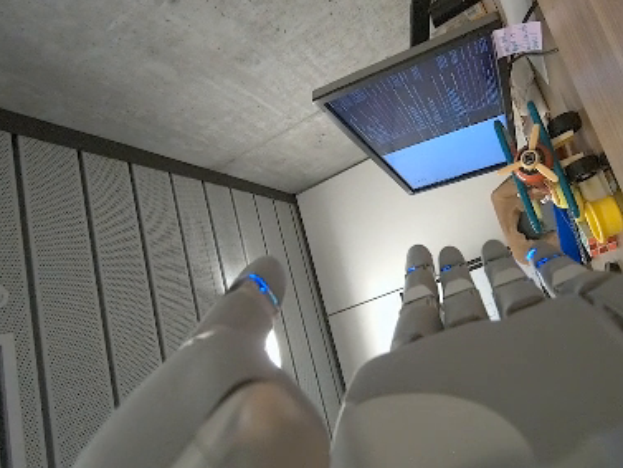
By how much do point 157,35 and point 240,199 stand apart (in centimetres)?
107.6

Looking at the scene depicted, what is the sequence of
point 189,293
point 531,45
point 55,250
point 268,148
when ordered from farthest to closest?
point 268,148 > point 189,293 > point 55,250 > point 531,45

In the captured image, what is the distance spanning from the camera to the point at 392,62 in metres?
0.652

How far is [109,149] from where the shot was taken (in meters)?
1.746

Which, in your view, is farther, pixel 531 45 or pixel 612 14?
pixel 531 45

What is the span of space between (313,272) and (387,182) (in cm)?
77.7

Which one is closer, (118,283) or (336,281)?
(118,283)

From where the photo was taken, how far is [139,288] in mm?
1637

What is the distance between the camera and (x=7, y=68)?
1.322 m

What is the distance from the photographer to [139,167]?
1829 mm

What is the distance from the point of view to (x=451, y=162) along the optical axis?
1004mm

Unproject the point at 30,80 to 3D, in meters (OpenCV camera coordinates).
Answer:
(-0.876, -0.457, 1.380)

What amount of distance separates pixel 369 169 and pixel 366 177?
0.189ft

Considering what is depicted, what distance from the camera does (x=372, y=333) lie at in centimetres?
239.4

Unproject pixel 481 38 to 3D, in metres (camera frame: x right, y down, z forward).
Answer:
(0.299, -0.316, 0.593)

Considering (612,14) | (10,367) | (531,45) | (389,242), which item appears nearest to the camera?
(612,14)

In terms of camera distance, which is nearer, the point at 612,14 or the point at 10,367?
the point at 612,14

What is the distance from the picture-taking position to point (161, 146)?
1867 mm

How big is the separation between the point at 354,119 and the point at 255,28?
28.76 inches

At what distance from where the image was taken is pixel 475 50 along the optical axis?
2.025ft

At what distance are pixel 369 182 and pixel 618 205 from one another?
1.957m

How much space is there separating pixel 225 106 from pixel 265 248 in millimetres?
864

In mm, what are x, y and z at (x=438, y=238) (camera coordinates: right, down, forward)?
(822, 28, 2229)
